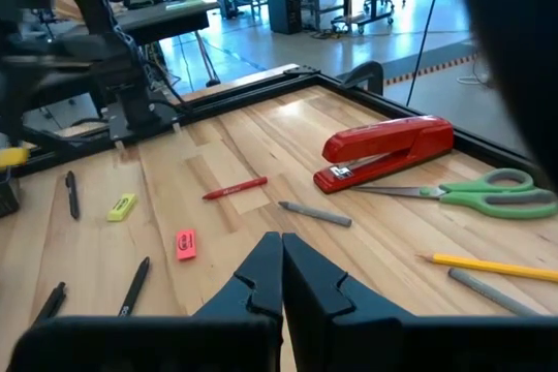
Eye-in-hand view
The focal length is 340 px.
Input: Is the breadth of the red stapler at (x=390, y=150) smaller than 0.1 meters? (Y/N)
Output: Y
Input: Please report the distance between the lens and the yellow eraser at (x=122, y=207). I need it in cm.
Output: Approximately 44.3 centimeters
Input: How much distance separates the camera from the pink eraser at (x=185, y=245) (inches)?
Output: Approximately 14.3 inches
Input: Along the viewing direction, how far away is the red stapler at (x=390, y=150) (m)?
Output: Approximately 0.399 meters
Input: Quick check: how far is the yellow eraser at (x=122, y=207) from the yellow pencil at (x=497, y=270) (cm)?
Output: Approximately 41.3 centimeters
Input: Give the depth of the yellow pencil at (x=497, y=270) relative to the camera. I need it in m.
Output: Approximately 0.278 meters
